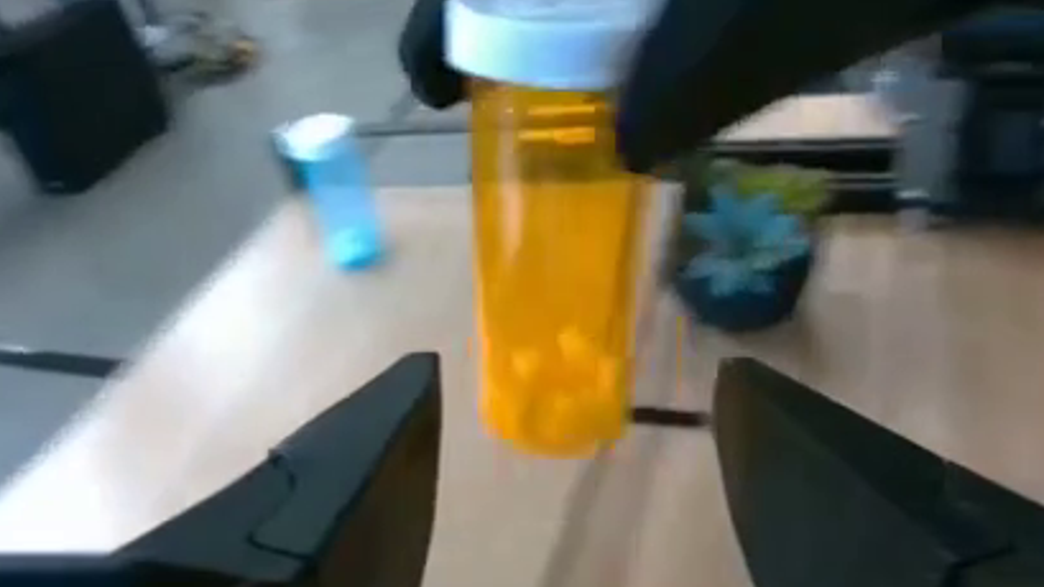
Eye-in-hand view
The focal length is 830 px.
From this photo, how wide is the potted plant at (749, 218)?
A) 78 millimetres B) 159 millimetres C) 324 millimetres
A
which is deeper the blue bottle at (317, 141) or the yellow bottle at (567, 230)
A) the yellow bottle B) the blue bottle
B
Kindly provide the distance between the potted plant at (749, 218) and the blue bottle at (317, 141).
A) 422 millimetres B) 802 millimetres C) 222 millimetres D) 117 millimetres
C
